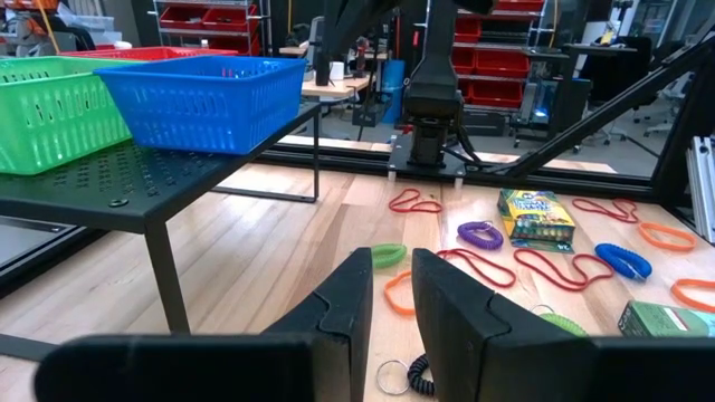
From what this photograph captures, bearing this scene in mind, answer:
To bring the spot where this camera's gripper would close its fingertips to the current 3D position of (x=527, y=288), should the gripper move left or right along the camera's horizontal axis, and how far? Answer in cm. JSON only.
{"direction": "right", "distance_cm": 15.6}

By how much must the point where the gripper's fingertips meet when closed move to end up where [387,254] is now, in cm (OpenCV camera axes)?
(2.0, 3.7, 29.5)

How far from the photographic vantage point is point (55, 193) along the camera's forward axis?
0.203 meters

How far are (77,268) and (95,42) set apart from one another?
233.2cm

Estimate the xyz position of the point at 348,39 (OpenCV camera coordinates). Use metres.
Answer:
(-0.008, -0.106, 0.233)

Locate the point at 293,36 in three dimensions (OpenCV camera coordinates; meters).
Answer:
(-0.762, -1.902, 4.078)

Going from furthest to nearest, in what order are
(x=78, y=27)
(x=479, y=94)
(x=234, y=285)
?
(x=479, y=94)
(x=78, y=27)
(x=234, y=285)

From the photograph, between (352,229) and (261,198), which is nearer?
(352,229)

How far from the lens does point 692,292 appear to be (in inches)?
14.18

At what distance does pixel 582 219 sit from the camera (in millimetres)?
496

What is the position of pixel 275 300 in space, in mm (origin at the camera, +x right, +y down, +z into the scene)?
(-78, 88, 329)

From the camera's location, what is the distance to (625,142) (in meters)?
3.659

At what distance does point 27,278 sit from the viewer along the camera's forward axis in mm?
337

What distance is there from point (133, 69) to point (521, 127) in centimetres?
390.4

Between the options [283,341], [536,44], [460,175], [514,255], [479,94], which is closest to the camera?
[283,341]

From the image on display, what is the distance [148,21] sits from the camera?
4.392 metres

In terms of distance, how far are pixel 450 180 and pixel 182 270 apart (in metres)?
0.409

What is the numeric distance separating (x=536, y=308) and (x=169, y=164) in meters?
0.329

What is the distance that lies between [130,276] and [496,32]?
13.744ft

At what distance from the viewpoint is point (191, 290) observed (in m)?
0.336

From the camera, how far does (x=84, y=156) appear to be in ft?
0.836

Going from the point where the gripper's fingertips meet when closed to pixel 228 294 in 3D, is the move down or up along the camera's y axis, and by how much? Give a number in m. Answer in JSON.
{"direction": "down", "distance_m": 0.065}

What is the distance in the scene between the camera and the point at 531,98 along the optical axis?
3621 mm

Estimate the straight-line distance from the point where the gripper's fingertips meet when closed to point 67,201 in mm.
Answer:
191

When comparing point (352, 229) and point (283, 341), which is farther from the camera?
point (352, 229)

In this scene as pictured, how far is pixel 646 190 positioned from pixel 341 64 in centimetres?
172.3

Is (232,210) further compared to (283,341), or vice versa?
(232,210)
